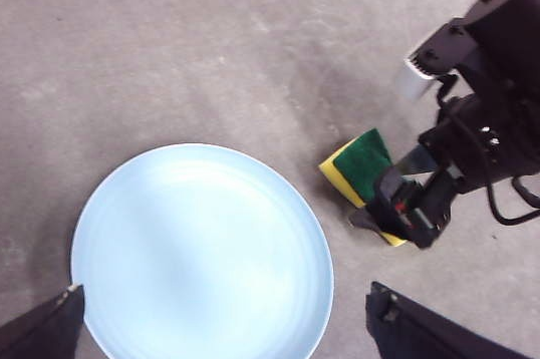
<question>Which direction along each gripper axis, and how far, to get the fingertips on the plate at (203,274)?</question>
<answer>left: 1.8 centimetres, down: 10.4 centimetres, forward: 20.4 centimetres</answer>
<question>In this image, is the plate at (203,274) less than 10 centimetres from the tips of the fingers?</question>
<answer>no</answer>
